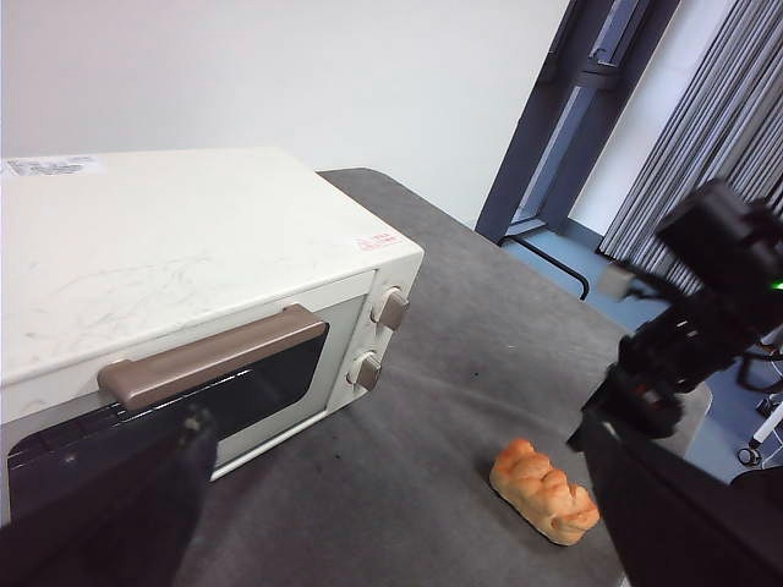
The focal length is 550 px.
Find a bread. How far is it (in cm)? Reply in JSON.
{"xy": [545, 491], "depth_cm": 52.4}
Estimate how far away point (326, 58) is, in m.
0.95
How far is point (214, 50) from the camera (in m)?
0.78
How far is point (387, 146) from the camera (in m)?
1.23
